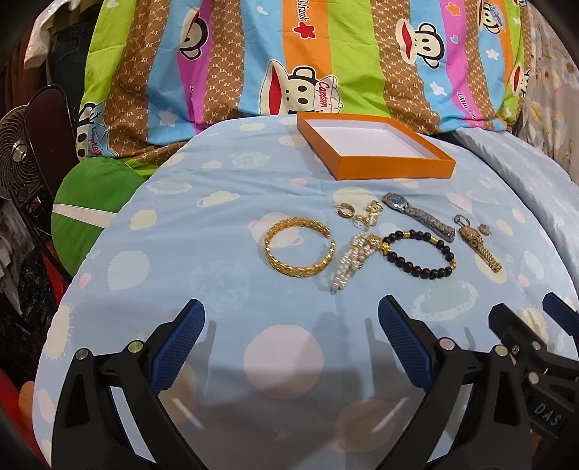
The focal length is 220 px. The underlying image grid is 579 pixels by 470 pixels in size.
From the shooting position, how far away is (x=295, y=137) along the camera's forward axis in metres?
0.355

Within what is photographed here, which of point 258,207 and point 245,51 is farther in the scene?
point 245,51

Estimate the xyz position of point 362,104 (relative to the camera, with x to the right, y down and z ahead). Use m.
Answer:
(0.198, -0.354, 0.508)

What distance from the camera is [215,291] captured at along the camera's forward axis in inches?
5.99

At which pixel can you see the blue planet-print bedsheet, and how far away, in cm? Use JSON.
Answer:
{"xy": [203, 231], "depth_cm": 19.5}

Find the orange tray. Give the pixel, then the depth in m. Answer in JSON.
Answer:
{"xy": [394, 170], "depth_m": 0.251}

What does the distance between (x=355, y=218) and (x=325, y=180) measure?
0.229 ft

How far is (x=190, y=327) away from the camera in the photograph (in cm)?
9.4

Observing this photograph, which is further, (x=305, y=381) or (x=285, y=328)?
(x=285, y=328)

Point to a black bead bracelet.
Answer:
(418, 253)

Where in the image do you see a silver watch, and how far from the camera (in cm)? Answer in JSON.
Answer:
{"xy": [418, 215], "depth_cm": 20.3}

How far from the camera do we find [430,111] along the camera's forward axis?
1.460ft

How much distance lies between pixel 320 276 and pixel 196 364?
4.21 inches

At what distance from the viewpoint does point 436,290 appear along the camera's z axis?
14.6 centimetres

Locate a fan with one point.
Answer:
(16, 156)

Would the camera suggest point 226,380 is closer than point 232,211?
Yes

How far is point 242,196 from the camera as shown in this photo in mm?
233

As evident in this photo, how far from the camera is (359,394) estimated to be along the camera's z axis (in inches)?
3.93

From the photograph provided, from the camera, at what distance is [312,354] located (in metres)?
0.121

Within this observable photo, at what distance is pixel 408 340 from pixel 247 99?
0.602m

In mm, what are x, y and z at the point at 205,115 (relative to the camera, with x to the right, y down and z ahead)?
(-231, -329, 518)

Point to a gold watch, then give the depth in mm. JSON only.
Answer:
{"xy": [480, 246], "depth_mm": 171}

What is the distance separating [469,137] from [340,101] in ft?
1.207
